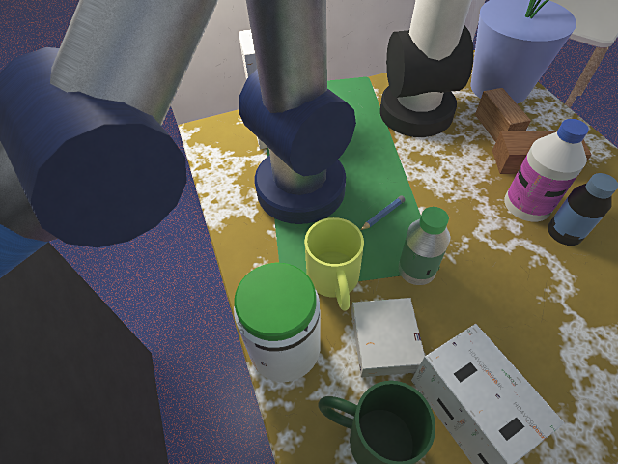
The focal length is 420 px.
Input: Estimate the camera's range to the bottle at <582, 210>. (Unit: centimetres)
Output: 52.1
Input: Estimate the camera's range to the block at <500, 113>. (Unit: centimetres)
Output: 66.7
Input: Estimate the camera's range to the mug at <385, 423>. (Unit: centimetres)
Output: 44.2
Input: Estimate the camera's range to the point at <430, 365>. (Unit: centimetres)
Output: 40.7
Input: Estimate the camera's range to the point at <370, 371>. (Unit: centimetres)
Output: 46.0
Input: Estimate the camera's range to the point at <470, 375>. (Unit: centimetres)
Output: 39.7
